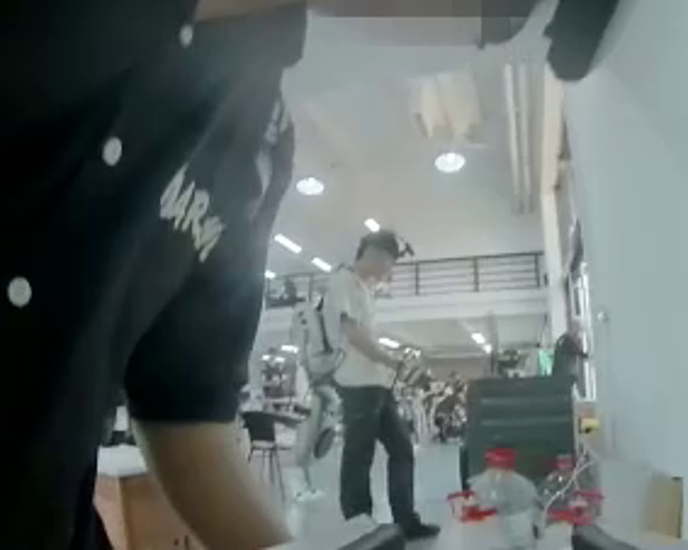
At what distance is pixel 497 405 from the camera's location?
1429mm

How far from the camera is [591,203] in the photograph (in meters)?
2.05

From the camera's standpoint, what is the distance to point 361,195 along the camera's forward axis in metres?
6.44

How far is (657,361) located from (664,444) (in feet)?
1.02

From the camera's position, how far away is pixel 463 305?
231.34 inches

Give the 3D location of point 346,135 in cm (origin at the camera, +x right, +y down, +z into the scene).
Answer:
(-3.3, -200.7, 543.0)

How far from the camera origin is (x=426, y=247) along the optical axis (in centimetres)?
651.7

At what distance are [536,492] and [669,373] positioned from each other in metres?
0.69

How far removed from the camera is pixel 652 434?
93.6cm

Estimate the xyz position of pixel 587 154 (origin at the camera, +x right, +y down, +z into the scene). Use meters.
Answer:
(1.542, -0.889, 2.071)

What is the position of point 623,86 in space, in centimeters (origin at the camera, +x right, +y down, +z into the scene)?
(107.2, -86.4, 118.0)

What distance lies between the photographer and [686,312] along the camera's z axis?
727mm

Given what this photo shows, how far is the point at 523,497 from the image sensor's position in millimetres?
1077

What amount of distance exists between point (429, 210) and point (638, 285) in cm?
526.4

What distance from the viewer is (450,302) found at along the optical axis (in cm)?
599.3

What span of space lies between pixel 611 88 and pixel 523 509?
6.319ft
